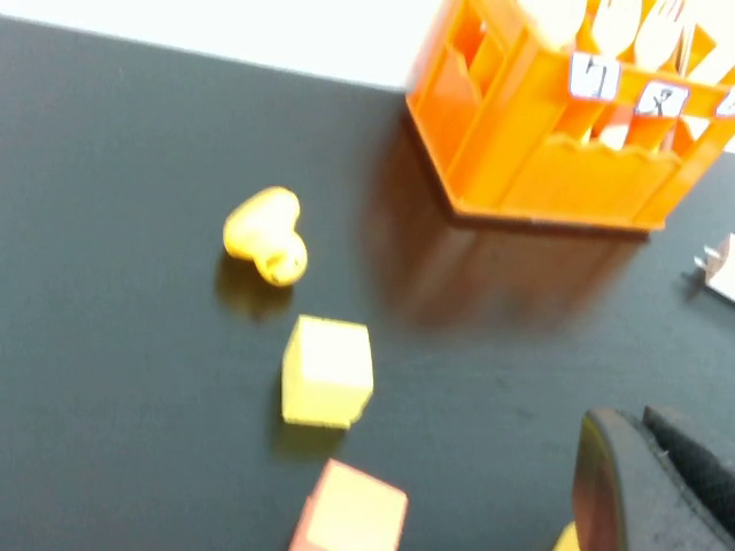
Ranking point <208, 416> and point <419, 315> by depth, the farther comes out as point <419, 315>.
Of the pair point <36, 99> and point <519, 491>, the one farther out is point <36, 99>.
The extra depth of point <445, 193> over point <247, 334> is 16.1 centimetres.
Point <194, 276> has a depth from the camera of 39.4 centimetres.
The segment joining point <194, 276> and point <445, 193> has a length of 22.6 centimetres.
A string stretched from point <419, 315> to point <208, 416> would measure 15.5 centimetres.
